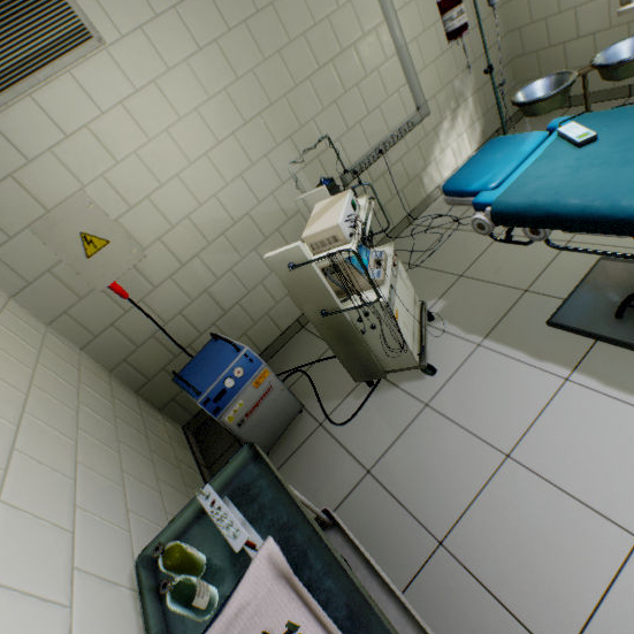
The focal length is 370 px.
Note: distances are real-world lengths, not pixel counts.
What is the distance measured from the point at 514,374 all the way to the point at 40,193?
9.46ft

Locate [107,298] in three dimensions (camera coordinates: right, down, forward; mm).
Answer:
(-1413, -127, 2472)

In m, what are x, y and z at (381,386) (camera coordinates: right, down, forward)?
(0.42, 0.45, 2.42)

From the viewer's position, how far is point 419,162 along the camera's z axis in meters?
3.52

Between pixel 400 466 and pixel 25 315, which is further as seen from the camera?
pixel 25 315

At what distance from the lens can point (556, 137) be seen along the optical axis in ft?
5.84

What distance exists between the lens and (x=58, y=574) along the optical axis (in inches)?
39.4

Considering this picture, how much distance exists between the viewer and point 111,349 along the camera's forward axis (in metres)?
2.58

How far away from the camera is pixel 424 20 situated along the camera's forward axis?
311 centimetres

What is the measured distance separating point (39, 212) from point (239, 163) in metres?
1.29

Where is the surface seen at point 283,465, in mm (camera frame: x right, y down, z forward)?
(-214, 941, 2368)

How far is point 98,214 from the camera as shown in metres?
2.18

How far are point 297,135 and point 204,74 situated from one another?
0.76m

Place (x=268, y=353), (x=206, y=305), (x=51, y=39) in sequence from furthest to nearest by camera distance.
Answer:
(x=268, y=353), (x=206, y=305), (x=51, y=39)

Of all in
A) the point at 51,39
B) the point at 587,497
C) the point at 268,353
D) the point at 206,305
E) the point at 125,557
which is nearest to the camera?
the point at 125,557

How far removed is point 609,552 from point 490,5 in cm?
272

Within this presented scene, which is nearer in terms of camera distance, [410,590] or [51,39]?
[410,590]

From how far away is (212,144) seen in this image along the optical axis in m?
2.53

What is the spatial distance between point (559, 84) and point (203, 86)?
95.7 inches

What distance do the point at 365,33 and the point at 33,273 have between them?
117 inches

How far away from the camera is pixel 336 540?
1.63m

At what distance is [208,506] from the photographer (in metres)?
1.20
